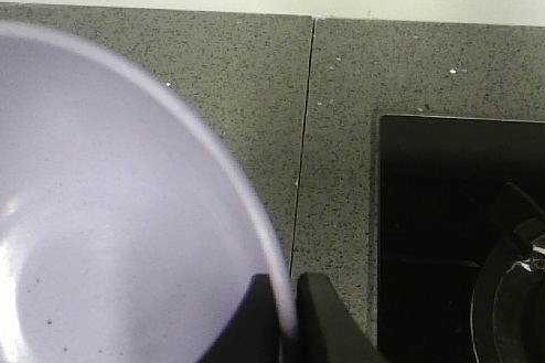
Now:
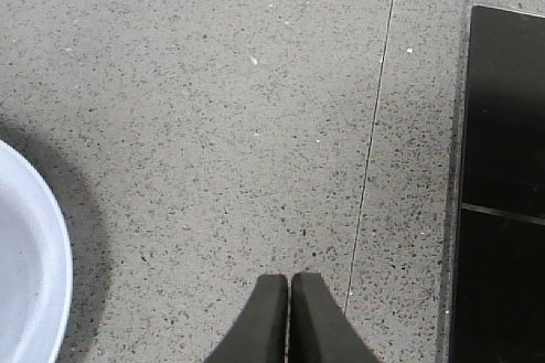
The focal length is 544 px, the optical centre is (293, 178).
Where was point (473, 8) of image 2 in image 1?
[382, 117]
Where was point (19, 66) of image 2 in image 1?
out of view
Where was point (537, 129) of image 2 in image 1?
[449, 236]
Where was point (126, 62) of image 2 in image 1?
hidden
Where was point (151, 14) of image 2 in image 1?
hidden
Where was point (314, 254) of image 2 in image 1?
out of view
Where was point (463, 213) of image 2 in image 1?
[382, 337]
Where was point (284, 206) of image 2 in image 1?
hidden
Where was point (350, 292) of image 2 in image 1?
out of view
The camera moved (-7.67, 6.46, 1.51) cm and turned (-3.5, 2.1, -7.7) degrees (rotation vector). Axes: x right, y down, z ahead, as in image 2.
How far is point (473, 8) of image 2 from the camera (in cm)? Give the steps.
Match in image 1: (382, 117)
Lens distortion: small
Without the rotation = (382, 117) rotated by (3.5, -2.1, 7.7) degrees = (372, 95)
Shift in x = 372 - 473 = -101 px
Pixels from centre = 372 - 293 = 79 px
Depth = (focal length * move right - pixels from centre * move ahead) / shift = (544 * (-7.67) - 79 * 1.51) / (-101) = (-4172.48 - 119.29) / (-101) = -4291.77 / (-101) = 42.5 cm
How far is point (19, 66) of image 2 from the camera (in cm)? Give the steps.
Match in image 1: out of view, so can't triangulate
Depth: about 37.7 cm
